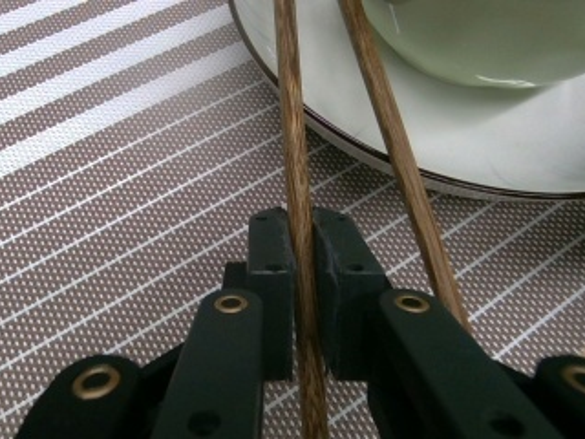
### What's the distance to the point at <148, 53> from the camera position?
~16.1 cm

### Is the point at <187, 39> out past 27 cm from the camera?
no

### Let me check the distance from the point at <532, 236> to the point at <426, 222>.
~7.5 cm

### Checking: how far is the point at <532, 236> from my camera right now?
~14.4 cm

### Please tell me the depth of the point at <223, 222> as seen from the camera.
~13.5 cm

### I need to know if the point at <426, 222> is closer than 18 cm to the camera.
yes

